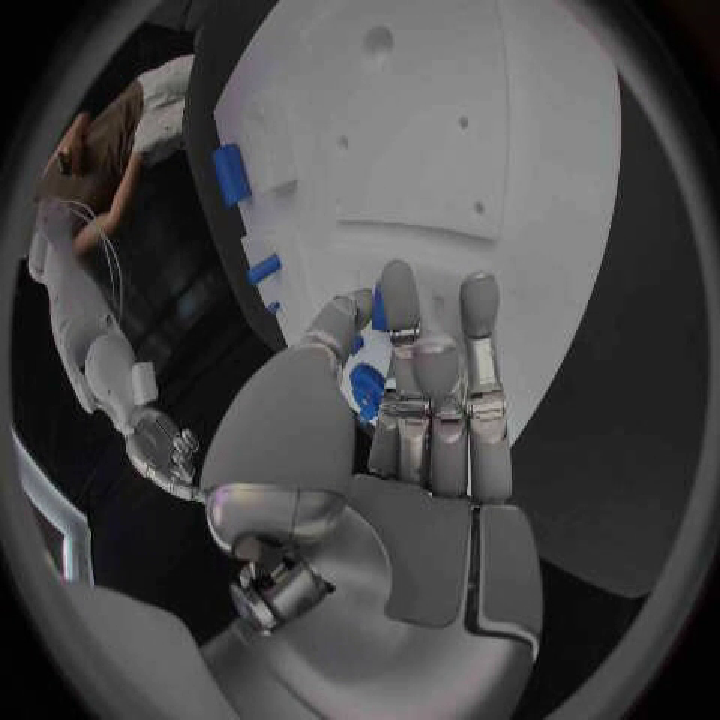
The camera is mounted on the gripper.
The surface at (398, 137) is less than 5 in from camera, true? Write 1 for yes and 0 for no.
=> 1
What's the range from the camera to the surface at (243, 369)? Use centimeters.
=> ~113.0 cm
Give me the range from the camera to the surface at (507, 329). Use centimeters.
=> ~9.9 cm
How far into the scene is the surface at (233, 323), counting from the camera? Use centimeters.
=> ~116.6 cm
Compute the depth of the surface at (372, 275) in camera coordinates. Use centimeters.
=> ~13.8 cm
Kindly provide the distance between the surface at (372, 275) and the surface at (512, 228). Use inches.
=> ~3.6 in
